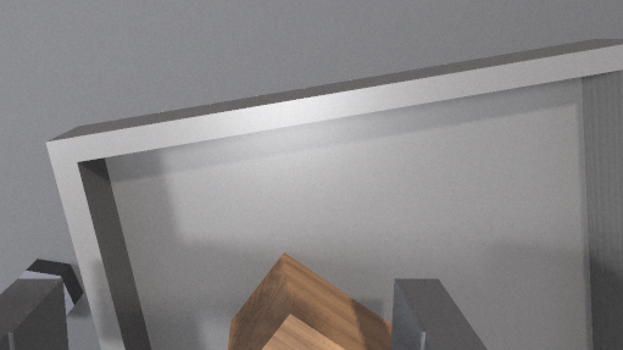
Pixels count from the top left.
**Question:** In terms of distance from the camera, does the spot at pixel x=393, y=37 exceed the block @ x=306, y=334?
1. No
2. Yes
**Answer:** 2

**Question:** i need the depth for the spot at pixel x=512, y=54
1. 15 cm
2. 10 cm
3. 4 cm
4. 7 cm
**Answer:** 1

**Question:** Camera distance of the tray @ x=384, y=209?
1. 16 cm
2. 31 cm
3. 8 cm
4. 4 cm
**Answer:** 1

**Question:** Where along the depth axis is the spot at pixel x=574, y=175, counting from the camera?
1. 6 cm
2. 16 cm
3. 10 cm
**Answer:** 2

**Question:** How far is the block @ x=306, y=334 away from the tray @ x=384, y=209?
1. 5 cm
2. 3 cm
**Answer:** 1

**Question:** how far is it the spot at pixel x=454, y=161 to the spot at pixel x=574, y=175
1. 6 cm
2. 2 cm
3. 3 cm
**Answer:** 3

**Question:** depth from camera for the spot at pixel x=53, y=53
1. 14 cm
2. 8 cm
**Answer:** 1

